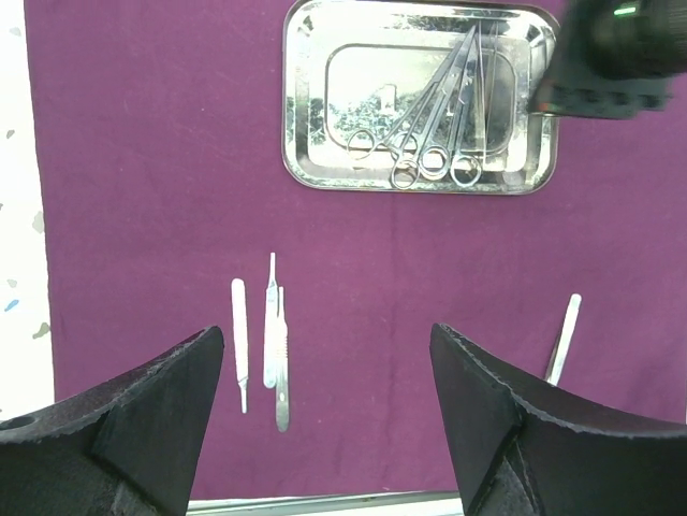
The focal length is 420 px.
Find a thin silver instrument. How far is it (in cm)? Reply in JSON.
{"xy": [237, 285], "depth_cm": 37.7}
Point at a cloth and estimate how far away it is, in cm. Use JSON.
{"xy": [173, 198], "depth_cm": 36.7}
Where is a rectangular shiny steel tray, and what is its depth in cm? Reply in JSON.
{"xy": [363, 61], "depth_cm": 36.8}
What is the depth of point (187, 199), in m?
0.368
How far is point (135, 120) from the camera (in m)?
0.360
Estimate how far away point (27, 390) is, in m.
0.373
